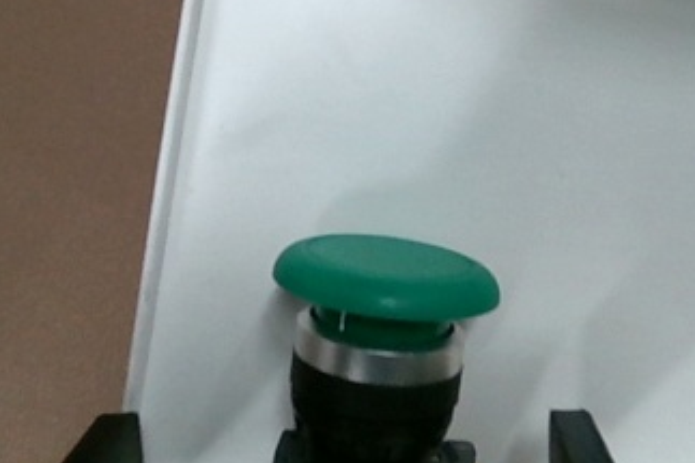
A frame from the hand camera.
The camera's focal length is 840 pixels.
Estimate the camera's range to the green-capped button at 384,291. Measure in cm. Roughly is fine. Just the number.
Answer:
13
The green-capped button at 384,291: how far above or below the gripper axis, as the wrist camera sees it? Measure in cm. Roughly is fine. Just the number. Count down as positive.
Answer:
-4
